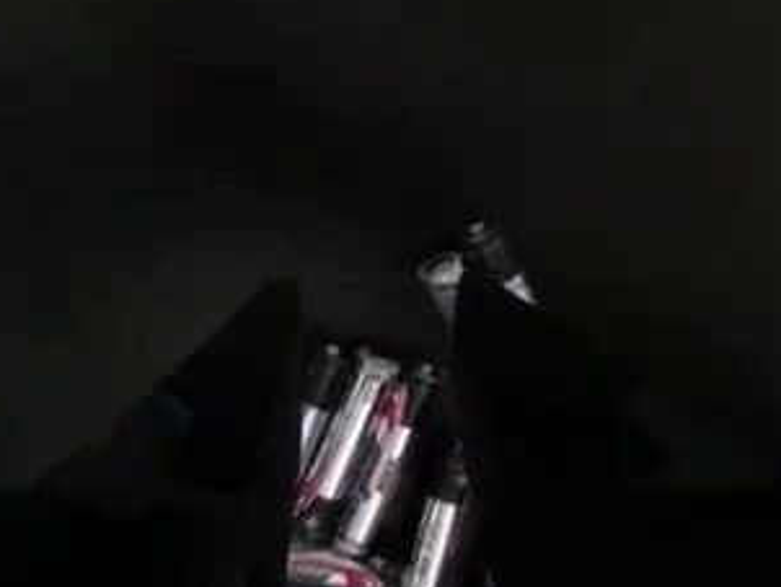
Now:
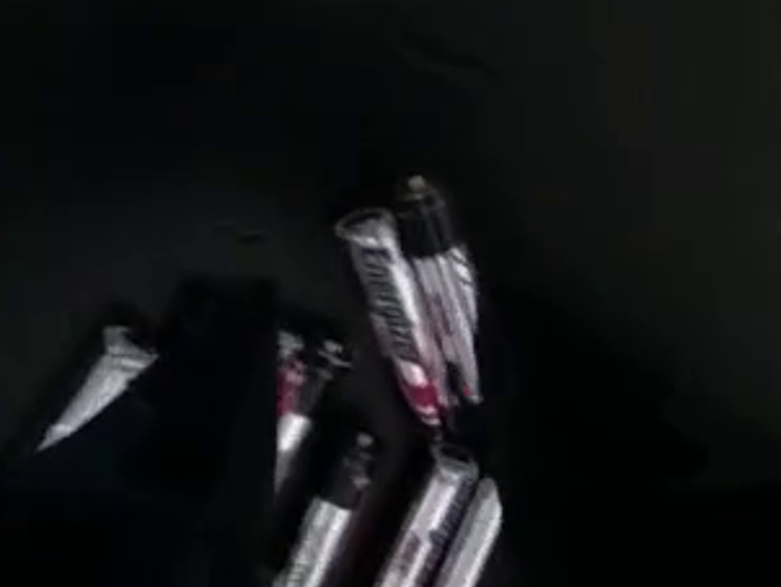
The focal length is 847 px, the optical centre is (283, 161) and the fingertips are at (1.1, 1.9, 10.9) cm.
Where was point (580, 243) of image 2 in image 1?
[621, 265]
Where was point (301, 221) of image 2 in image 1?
[384, 267]
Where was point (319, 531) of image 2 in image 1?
[434, 526]
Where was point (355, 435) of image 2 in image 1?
[454, 441]
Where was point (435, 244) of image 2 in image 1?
[498, 274]
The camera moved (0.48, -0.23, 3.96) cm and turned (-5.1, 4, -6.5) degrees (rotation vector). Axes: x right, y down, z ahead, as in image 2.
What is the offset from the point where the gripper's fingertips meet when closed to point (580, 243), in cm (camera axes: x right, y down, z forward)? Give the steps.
In image 1: (621, 265)
Lens distortion: small
Corrected for the turn = (621, 265) rotated by (5.1, -4, 6.5) degrees = (543, 221)
Shift in x = 543 - 580 = -37 px
Pixels from centre = 543 - 283 = 260 px
Depth = (focal length · move right - pixels from centre · move ahead) / shift = (847 · 0.48 - 260 · 3.96) / (-37) = (406.56 - 1029.6) / (-37) = -623.04 / (-37) = 16.8 cm
Right of the camera = (x - centre x) · depth / focal length = (580 - 283) · 16.8 / 847 = 5.9 cm
Down from the camera = (y - centre y) · depth / focal length = (243 - 161) · 16.8 / 847 = 1.6 cm
From the fingertips = (right, down, depth) - fingertips = (5.9, 1.6, 16.8) - (1.1, 1.9, 10.9) = (4.8, -0.3, 5.9) cm
Would closing now pinch that exact spot? no
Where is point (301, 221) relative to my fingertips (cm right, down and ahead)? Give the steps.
In image 1: (384, 267)
Lens distortion: small
Corrected for the turn = (384, 267) rotated by (5.1, -4, 6.5) degrees = (316, 198)
Shift in y = 198 - 221 = -23 px
Pixels from centre = 198 - 161 = 37 px
Depth = (focal length · move down - pixels from centre · move ahead) / shift = (847 · (-0.23) - 37 · 3.96) / (-23) = (-194.81 - 146.52) / (-23) = -341.33 / (-23) = 14.8 cm
Right of the camera = (x - centre x) · depth / focal length = (301 - 283) · 14.8 / 847 = 0.3 cm
Down from the camera = (y - centre y) · depth / focal length = (221 - 161) · 14.8 / 847 = 1.0 cm
From the fingertips = (right, down, depth) - fingertips = (0.3, 1.0, 14.8) - (1.1, 1.9, 10.9) = (-0.8, -0.9, 3.9) cm
Would closing now pinch that exact spot? no
